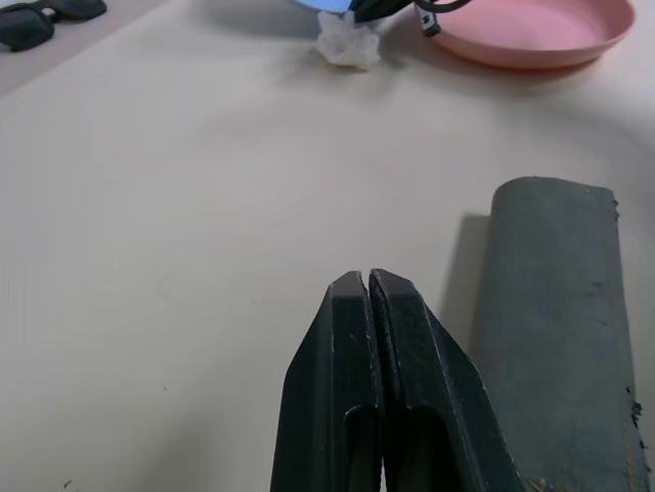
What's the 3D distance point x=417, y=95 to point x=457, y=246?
14.9 cm
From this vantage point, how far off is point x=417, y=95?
31.0 cm
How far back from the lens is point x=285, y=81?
33.4 cm
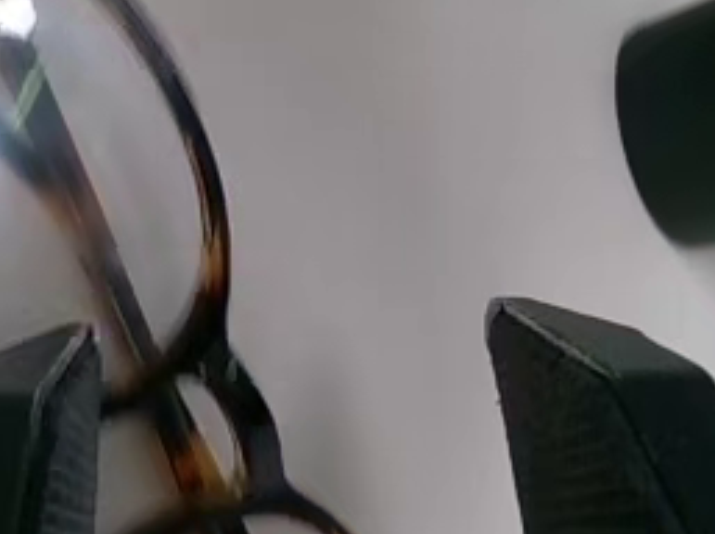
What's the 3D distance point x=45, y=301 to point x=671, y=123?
18.1 cm
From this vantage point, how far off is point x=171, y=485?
12.7 cm
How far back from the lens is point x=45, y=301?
12.0 cm
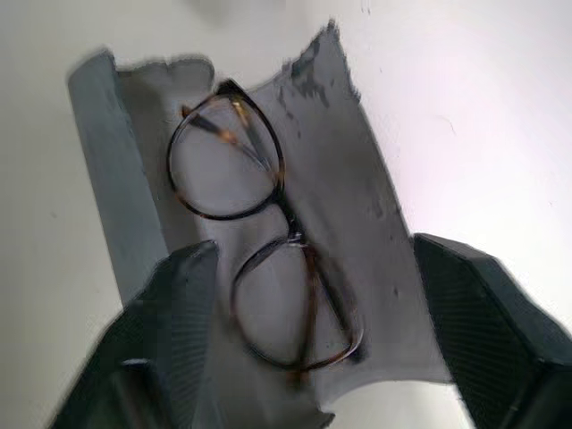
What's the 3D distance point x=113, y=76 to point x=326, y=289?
12.3 cm
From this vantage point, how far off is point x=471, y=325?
7.3 cm
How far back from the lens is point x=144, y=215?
11.2 cm
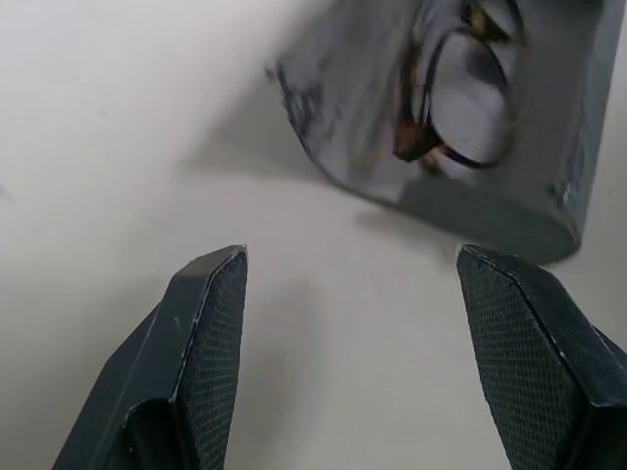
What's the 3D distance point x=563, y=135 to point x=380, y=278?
7.6 cm
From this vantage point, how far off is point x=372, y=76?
17.1 cm
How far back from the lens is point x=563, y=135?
15.1 cm
